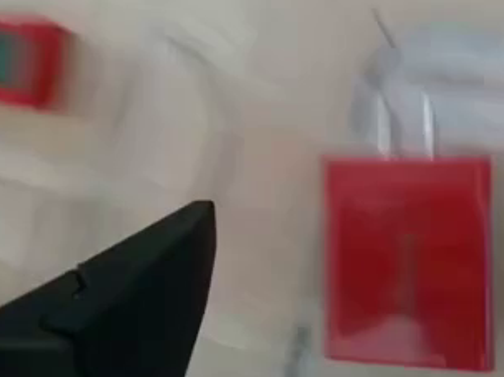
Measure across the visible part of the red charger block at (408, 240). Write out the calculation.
Actual size ≈ 5.3 cm
Edge pixels: (408, 159), (410, 363)
Size in pixels = √((410 - 408)² + (363 - 159)²) = 204 px
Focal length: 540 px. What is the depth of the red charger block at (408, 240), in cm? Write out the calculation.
Depth = focal length × actual size / size in pixels = 540 × 5.3 / 204 = 14.0 cm
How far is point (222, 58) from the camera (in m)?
0.198
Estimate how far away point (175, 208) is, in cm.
19.7
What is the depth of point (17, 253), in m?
0.213
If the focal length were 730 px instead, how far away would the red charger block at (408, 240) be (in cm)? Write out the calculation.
Depth = focal length × actual size / size in pixels = 730 × 5.3 / 204 = 19.0 cm
